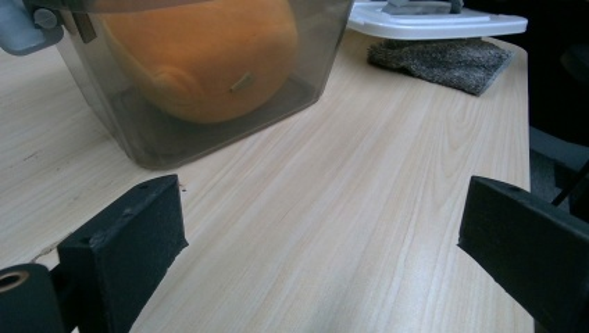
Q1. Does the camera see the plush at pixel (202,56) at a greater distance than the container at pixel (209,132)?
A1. no

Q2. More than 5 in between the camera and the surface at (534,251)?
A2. no

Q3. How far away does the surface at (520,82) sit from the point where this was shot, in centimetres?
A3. Somewhere near 40.0 cm.

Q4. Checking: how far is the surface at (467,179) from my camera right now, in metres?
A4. 0.260 m from the camera.

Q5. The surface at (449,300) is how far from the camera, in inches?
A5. It's roughly 7.2 in from the lens.

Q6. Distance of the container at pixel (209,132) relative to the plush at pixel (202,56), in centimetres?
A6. They're about 6.5 cm apart.

